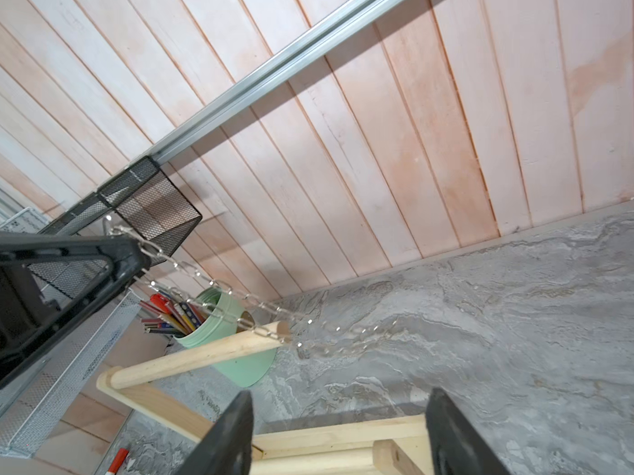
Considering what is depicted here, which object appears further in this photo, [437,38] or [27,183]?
[27,183]

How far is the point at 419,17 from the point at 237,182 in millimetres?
384

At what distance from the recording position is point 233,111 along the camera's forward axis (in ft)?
1.445

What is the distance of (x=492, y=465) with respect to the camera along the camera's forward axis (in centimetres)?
6.2

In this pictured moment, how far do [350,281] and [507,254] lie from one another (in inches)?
11.58

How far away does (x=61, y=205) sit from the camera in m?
0.747

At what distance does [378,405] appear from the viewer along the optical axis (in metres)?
0.415

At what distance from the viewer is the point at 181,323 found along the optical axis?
1.688ft

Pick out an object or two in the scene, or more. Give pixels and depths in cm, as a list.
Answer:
- desk (583, 342): 31.8 cm

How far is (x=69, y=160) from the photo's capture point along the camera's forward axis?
65.5cm

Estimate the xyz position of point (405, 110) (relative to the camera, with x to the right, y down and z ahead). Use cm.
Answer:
(12.6, -16.8, 41.9)

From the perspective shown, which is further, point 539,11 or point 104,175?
point 104,175

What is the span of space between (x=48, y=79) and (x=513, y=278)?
2.659 feet

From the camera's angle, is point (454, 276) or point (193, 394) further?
point (193, 394)

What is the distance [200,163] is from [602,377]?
2.095 ft

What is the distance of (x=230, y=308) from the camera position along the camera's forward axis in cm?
54.5

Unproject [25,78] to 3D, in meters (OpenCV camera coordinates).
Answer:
(-0.496, -0.255, 0.564)

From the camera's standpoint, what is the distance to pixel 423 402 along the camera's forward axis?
0.381 m
